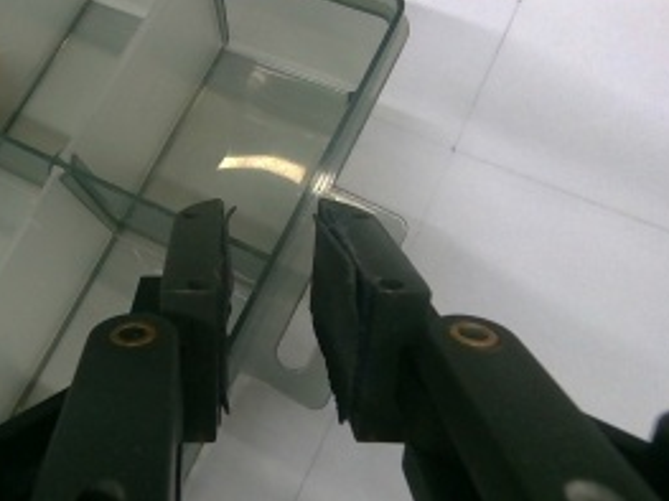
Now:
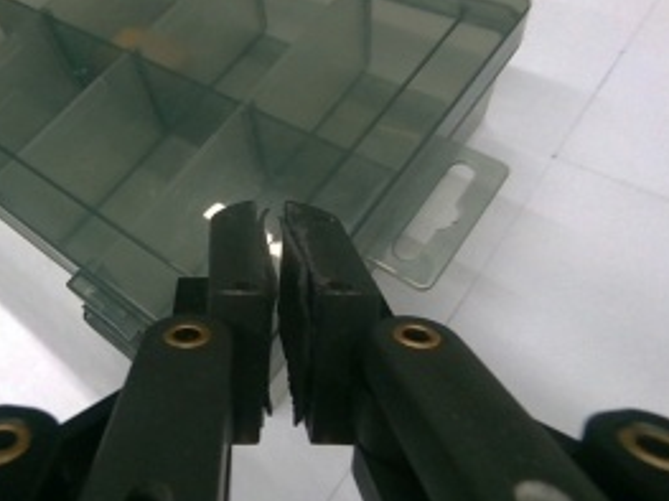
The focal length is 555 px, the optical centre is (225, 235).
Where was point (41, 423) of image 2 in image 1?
on the gripper
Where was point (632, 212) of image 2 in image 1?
[542, 214]
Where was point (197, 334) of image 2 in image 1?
on the gripper
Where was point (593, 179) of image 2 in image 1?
[499, 175]
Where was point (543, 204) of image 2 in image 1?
[446, 214]
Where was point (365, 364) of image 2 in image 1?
on the gripper
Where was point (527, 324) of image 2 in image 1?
hidden
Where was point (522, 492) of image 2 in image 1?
on the gripper
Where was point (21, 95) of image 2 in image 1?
out of view
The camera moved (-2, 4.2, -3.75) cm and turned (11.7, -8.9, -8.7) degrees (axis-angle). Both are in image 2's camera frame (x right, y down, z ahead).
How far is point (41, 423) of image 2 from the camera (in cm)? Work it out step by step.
Same point in image 1: it moves with the camera, so can't triangulate
Depth by eye ≈ 6.1 cm
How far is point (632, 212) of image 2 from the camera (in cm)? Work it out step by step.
Same point in image 1: (542, 214)
Lens distortion: small
Corrected for the turn = (542, 214) rotated by (-11.7, 8.9, 8.7) degrees = (668, 395)
Disparity in y = 395 - 212 = 183 px
Pixels from centre = 395 - 235 = 160 px
Depth = (focal length · move down - pixels from centre · move ahead) / disparity = (555 · 4.2 - 160 · (-3.75)) / 183 = (2331 - (-600)) / 183 = 2931 / 183 = 16.0 cm
